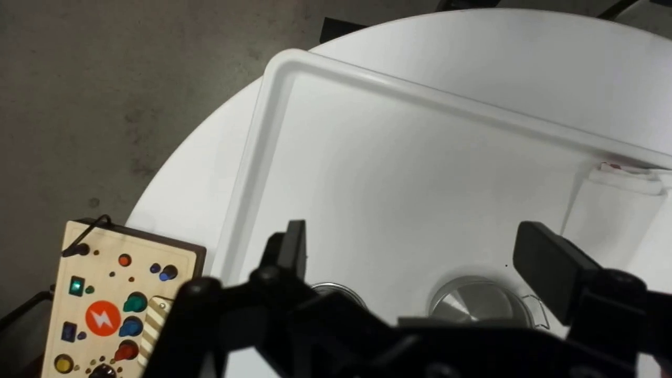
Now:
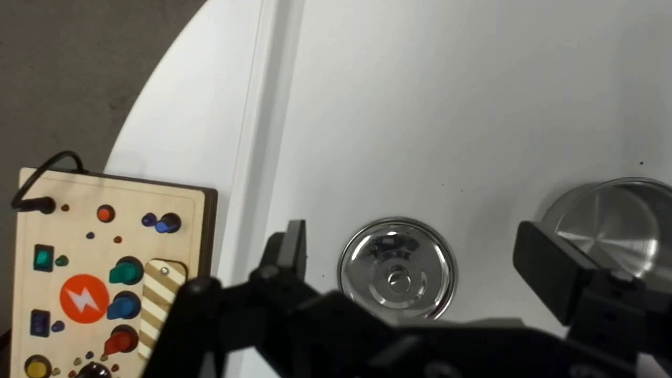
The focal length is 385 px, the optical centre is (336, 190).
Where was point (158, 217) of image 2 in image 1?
[162, 267]
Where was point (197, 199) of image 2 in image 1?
[190, 257]
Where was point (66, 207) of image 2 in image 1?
[97, 252]
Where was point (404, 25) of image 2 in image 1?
[350, 149]
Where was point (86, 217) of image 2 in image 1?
[110, 260]
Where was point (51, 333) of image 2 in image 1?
[76, 339]
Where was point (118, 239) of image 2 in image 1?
[132, 279]
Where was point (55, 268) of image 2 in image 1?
[84, 294]
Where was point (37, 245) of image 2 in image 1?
[72, 277]
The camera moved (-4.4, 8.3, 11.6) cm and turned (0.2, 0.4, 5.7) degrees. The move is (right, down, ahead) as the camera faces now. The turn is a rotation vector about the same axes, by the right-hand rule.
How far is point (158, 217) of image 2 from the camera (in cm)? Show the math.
In image 1: (162, 267)
Lens distortion: small
With the camera's turn undone = (162, 267) rotated by (-0.2, -0.4, -5.7) degrees = (167, 286)
Disparity in y = 286 - 217 = 69 px
Pixels from centre = 286 - 190 = 96 px
Depth = (focal length · move down - pixels from centre · move ahead) / disparity = (385 · 8.3 - 96 · 11.6) / 69 = (3195.5 - 1113.6) / 69 = 2081.9 / 69 = 30.2 cm
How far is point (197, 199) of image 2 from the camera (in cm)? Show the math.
In image 1: (190, 257)
Lens distortion: small
With the camera's turn undone = (190, 257) rotated by (-0.2, -0.4, -5.7) degrees = (194, 273)
Disparity in y = 273 - 199 = 74 px
Pixels from centre = 273 - 190 = 83 px
Depth = (focal length · move down - pixels from centre · move ahead) / disparity = (385 · 8.3 - 83 · 11.6) / 74 = (3195.5 - 962.8) / 74 = 2232.7 / 74 = 30.2 cm
